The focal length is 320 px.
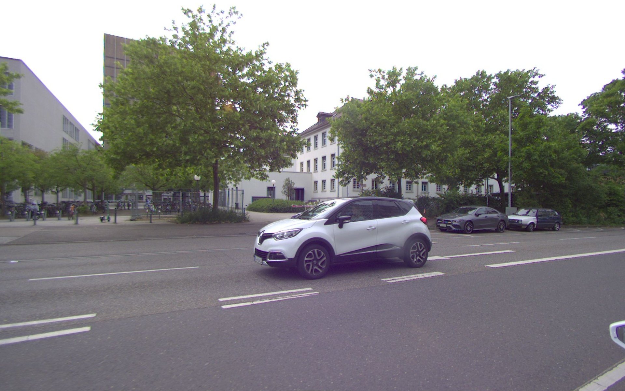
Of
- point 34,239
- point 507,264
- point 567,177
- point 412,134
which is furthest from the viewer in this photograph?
point 567,177

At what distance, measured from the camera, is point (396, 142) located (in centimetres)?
1995

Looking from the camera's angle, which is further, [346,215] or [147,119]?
[147,119]

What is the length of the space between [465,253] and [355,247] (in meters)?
4.02

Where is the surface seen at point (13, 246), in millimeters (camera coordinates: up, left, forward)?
(-1444, 9402, 10003)

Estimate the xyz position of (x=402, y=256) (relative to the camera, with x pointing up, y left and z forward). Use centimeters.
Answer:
(-148, -231, 842)

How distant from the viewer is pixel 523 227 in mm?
19626

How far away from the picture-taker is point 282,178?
1815 inches

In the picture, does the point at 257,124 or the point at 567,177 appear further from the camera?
the point at 567,177

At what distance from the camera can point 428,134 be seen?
2094 cm

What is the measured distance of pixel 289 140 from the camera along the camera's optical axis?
56.8 feet

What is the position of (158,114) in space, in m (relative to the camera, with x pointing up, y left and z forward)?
(4.63, 9.03, 18.45)

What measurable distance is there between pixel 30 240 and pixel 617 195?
122 ft

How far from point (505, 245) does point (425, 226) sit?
488 cm

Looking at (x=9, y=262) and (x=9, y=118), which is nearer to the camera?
(x=9, y=262)

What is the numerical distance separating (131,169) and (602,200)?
42.5 m

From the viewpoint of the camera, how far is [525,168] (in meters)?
24.7

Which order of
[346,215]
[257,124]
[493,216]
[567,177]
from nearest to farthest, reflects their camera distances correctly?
[346,215] < [257,124] < [493,216] < [567,177]

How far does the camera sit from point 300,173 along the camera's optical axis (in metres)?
47.4

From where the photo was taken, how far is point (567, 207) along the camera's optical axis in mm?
24242

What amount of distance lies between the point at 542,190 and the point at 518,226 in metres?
4.93

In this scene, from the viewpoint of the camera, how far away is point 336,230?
6.33 meters

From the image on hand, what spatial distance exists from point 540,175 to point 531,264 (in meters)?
18.4
